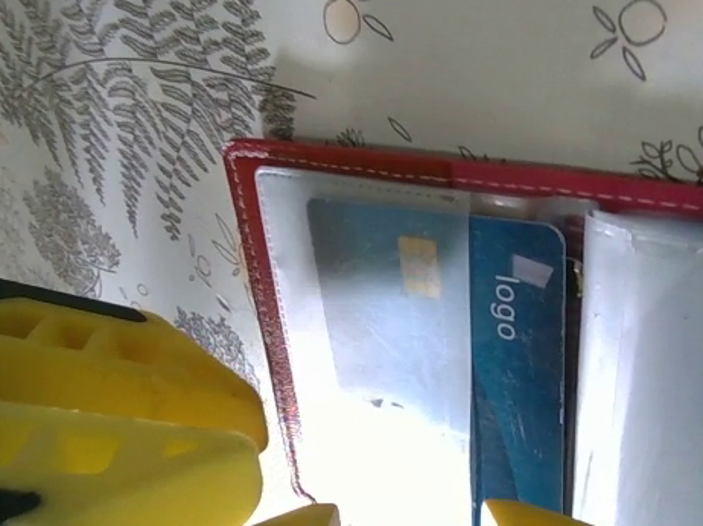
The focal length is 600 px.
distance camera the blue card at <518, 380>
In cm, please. 10.4 cm
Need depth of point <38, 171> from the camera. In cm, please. 22.9 cm
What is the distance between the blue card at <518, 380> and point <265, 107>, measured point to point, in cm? 7.7 cm
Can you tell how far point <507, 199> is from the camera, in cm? 9.5 cm
